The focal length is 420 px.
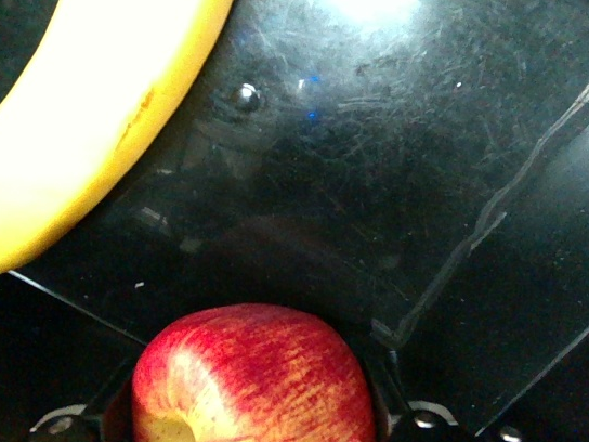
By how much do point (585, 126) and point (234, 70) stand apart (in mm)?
112

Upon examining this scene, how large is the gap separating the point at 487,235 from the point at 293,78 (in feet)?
0.282

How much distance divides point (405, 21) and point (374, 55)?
0.51 inches

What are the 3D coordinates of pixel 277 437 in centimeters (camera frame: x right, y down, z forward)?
(-0.4, 5.3, 10.4)

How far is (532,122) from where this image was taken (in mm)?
133

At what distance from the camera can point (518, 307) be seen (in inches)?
6.19

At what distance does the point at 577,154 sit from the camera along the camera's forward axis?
135 millimetres

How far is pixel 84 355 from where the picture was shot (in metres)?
0.166

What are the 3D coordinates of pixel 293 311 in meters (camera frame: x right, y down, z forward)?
(0.000, 0.030, 0.140)

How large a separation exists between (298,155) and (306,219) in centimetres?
2.3

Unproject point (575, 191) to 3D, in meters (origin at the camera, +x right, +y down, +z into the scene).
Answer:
(0.093, -0.010, 0.140)

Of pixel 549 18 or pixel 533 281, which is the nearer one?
pixel 549 18

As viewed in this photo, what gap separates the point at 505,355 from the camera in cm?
16.5

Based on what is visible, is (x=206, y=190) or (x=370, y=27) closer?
(x=370, y=27)

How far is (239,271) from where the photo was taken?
0.160 metres

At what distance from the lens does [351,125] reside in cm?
13.7

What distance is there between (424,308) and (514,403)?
59 mm

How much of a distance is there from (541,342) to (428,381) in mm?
45

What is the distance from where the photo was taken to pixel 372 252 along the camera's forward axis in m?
0.154

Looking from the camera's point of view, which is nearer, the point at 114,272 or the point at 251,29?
the point at 251,29

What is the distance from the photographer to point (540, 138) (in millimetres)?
135
